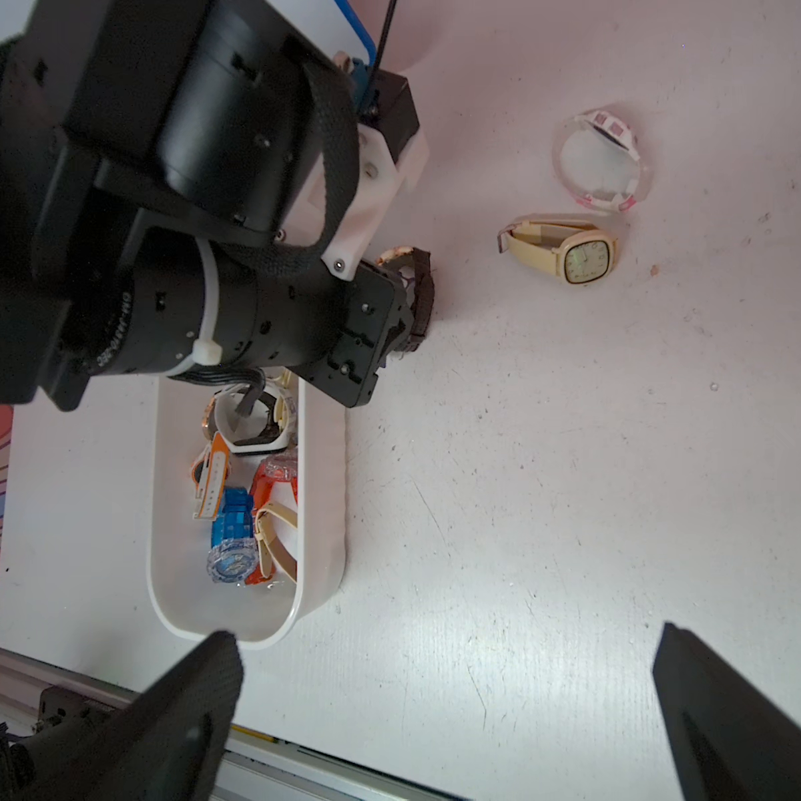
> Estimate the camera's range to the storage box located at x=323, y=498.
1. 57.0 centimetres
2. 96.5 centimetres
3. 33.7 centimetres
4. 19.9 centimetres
3. 33.7 centimetres
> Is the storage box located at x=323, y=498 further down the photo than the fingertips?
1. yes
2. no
2. no
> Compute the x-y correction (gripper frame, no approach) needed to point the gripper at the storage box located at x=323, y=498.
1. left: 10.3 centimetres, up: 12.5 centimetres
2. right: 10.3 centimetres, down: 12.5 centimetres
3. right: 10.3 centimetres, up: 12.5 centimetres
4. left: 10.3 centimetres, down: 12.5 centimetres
4. left: 10.3 centimetres, down: 12.5 centimetres
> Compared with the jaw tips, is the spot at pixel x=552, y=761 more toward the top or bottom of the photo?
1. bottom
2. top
1. bottom
